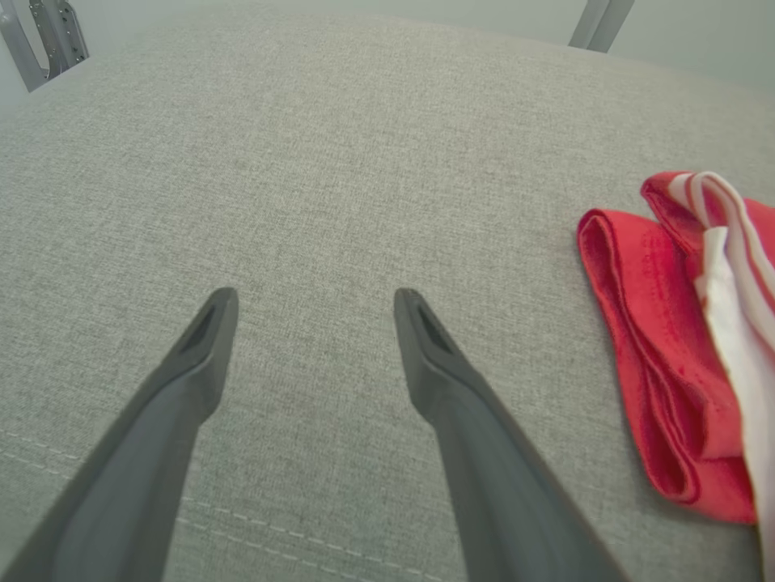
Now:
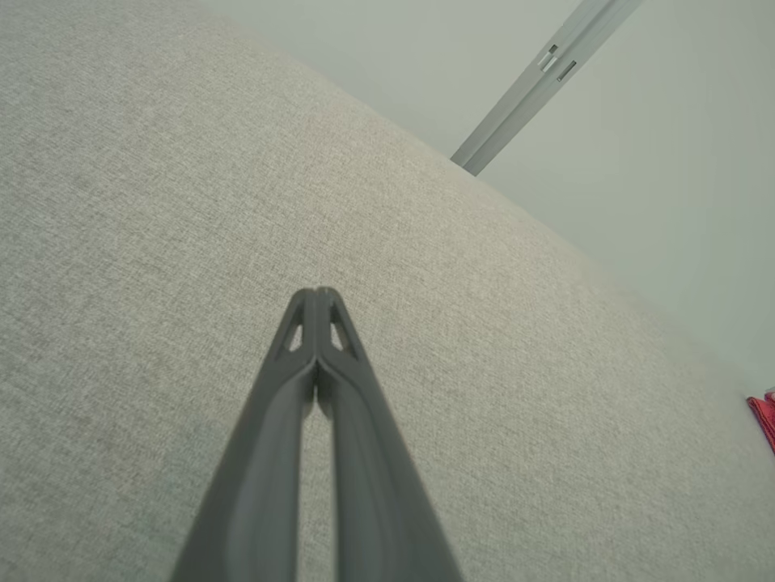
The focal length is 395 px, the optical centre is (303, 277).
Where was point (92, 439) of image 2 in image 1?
[323, 353]
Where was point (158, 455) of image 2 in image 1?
[381, 357]
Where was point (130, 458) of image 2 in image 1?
[359, 363]
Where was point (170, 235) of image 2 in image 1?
[325, 184]
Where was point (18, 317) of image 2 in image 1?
[235, 275]
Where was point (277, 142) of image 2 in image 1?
[386, 81]
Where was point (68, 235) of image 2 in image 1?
[248, 207]
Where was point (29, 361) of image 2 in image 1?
[255, 304]
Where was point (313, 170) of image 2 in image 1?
[430, 92]
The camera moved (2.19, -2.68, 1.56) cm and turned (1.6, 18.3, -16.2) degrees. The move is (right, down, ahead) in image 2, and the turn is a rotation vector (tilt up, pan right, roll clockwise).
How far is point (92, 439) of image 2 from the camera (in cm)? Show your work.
In image 1: (323, 353)
Lens distortion: small
Without the rotation = (323, 353) rotated by (-1.6, -18.3, 16.2) degrees = (170, 352)
Shift in y = 352 - 439 = -87 px
Pixels from centre = 352 - 277 = 75 px
Depth = (focal length * move down - pixels from centre * move ahead) / shift = (395 * (-2.68) - 75 * 1.56) / (-87) = (-1058.6 - 117) / (-87) = -1175.6 / (-87) = 13.5 cm
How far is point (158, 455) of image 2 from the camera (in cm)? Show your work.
In image 1: (381, 357)
Lens distortion: small
Without the rotation = (381, 357) rotated by (-1.6, -18.3, 16.2) degrees = (228, 369)
Shift in y = 369 - 455 = -86 px
Pixels from centre = 369 - 277 = 92 px
Depth = (focal length * move down - pixels from centre * move ahead) / shift = (395 * (-2.68) - 92 * 1.56) / (-86) = (-1058.6 - 143.52) / (-86) = -1202.12 / (-86) = 14.0 cm
